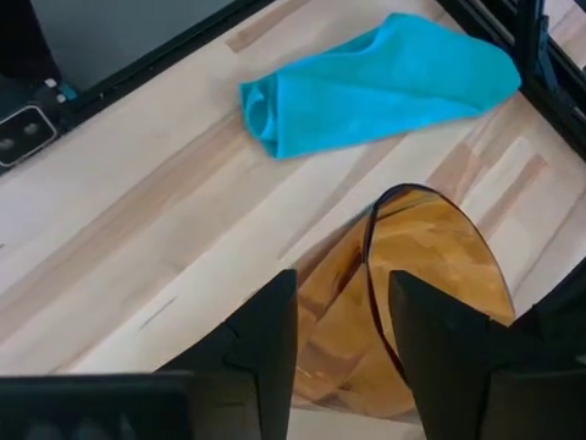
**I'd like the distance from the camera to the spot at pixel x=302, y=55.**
Roughly 39.0 centimeters.

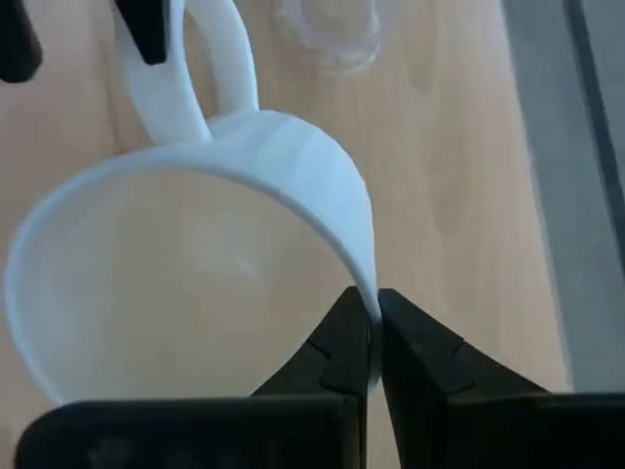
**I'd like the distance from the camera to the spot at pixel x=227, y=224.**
Roughly 14.5 centimeters.

